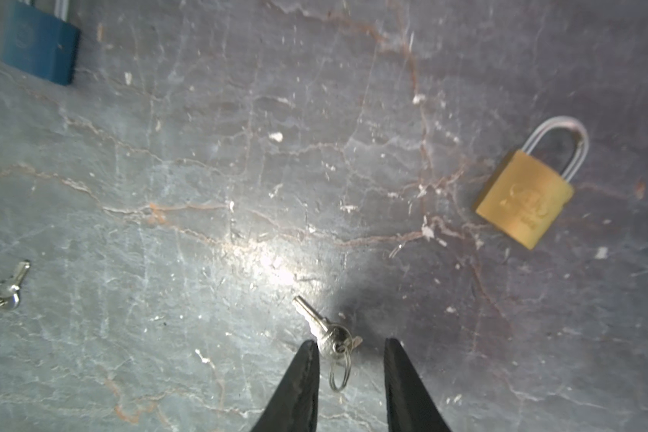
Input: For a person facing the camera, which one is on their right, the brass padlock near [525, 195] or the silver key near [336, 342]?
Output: the silver key
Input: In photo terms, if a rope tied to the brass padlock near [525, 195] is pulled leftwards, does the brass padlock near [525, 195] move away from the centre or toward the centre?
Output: toward the centre
